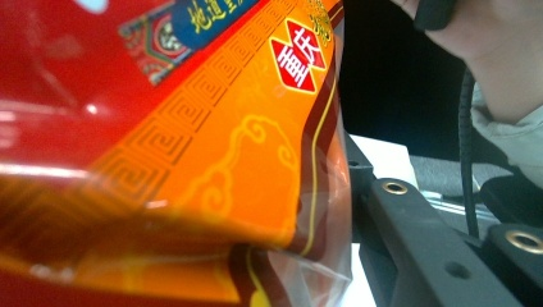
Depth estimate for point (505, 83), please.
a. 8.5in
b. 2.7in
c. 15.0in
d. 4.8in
a. 8.5in
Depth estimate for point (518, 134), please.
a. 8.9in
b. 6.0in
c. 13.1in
a. 8.9in
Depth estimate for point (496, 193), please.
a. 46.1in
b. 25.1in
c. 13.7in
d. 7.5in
c. 13.7in
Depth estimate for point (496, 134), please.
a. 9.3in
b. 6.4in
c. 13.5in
a. 9.3in
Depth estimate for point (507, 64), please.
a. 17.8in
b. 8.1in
b. 8.1in
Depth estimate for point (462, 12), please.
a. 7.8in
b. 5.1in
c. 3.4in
a. 7.8in
